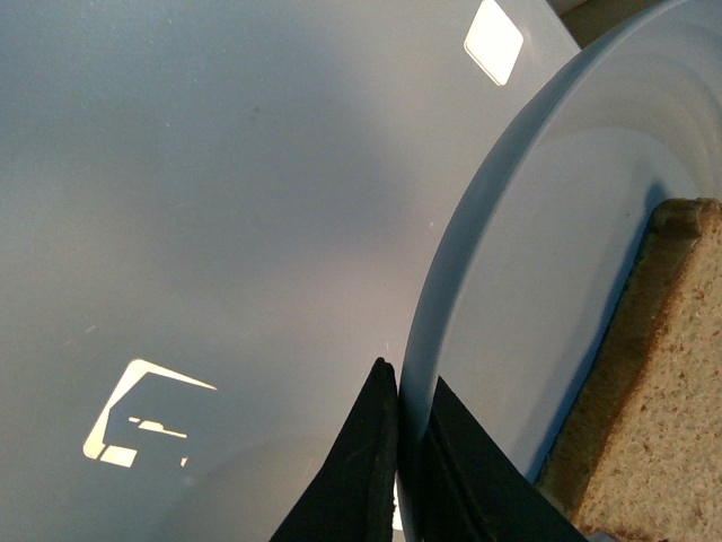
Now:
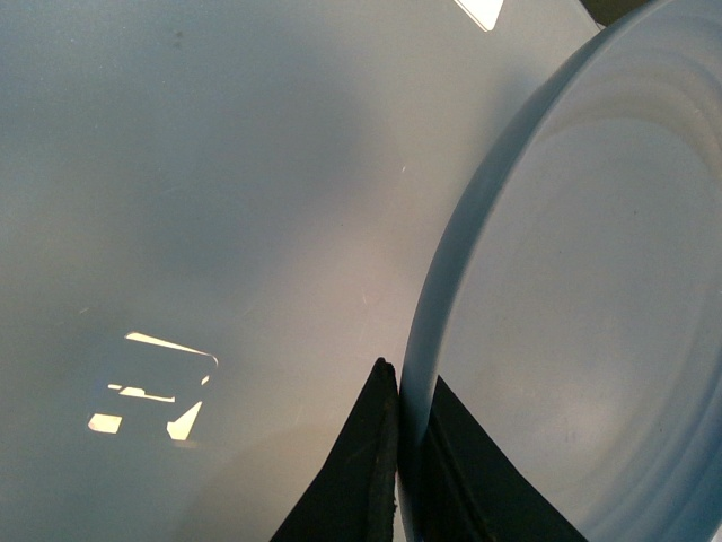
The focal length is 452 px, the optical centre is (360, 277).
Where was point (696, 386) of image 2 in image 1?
out of view
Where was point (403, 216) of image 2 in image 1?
hidden
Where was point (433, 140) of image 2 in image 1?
hidden
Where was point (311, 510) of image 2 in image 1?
on the gripper
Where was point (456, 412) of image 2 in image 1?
on the gripper
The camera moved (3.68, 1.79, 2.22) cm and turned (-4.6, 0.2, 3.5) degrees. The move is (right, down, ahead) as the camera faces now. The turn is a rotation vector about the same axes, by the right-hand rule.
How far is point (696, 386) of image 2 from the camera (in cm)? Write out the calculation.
Same point in image 1: out of view, so can't triangulate
Depth ≈ 18.9 cm
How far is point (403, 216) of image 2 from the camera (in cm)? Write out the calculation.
Same point in image 1: hidden, so can't triangulate
Depth ≈ 41.2 cm
